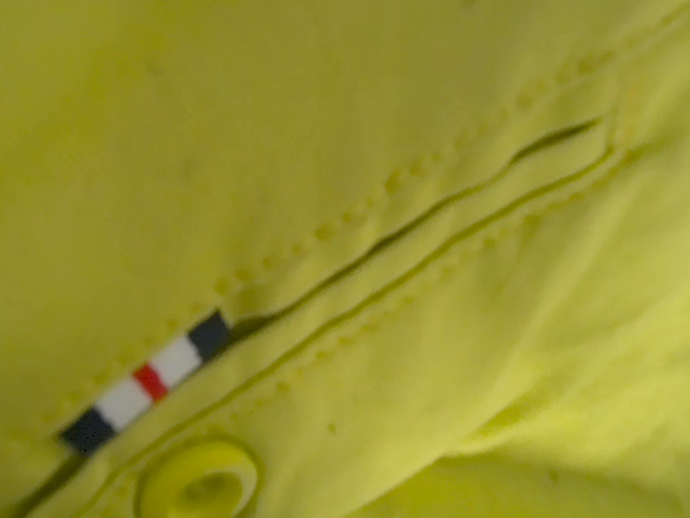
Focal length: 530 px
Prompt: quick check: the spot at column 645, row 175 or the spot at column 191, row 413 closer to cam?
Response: spot at column 191, row 413

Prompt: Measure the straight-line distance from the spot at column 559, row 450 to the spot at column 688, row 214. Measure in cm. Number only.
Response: 4.9

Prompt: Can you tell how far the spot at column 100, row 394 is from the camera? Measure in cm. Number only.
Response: 6.6

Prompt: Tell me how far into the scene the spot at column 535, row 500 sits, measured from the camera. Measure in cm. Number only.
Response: 12.0

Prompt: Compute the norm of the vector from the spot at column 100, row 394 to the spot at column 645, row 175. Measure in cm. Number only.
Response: 8.8

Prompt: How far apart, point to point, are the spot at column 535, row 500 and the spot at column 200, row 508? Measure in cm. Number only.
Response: 7.5

